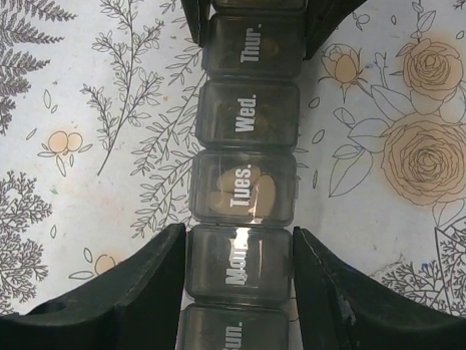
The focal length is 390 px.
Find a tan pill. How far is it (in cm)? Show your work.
Position in the image: (225, 183)
Endpoints: (216, 186), (258, 169)
Apparent size = √((258 - 216)² + (186 - 169)²) = 45 px
Physical size ≈ 1.7 cm
Distance from the camera = focal length × physical size / apparent size = 390 × 1.7 / 45 = 14.7 cm
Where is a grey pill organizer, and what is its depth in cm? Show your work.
Position in the image: (235, 326)
Endpoints: (194, 160), (296, 168)
Apparent size = √((296 - 194)² + (168 - 160)²) = 102 px
Physical size ≈ 3.9 cm
Distance from the camera = focal length × physical size / apparent size = 390 × 3.9 / 102 = 14.9 cm
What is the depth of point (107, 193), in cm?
17.5
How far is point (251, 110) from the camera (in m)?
0.150
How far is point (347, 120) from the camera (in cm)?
17.1
